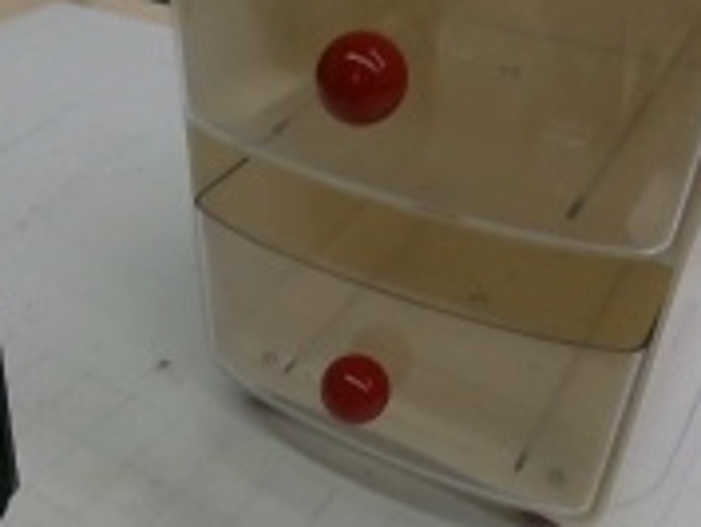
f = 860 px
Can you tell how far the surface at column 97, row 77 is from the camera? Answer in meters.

Maybe 0.493 m.

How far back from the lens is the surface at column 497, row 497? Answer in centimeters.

Maybe 22.7 cm.

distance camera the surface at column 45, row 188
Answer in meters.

It's 0.392 m away.

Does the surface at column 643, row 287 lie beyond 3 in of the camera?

Yep.

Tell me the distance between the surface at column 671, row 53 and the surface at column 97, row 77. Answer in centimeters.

It's about 39.9 cm.

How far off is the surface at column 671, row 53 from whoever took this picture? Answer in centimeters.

15.6 cm from the camera.

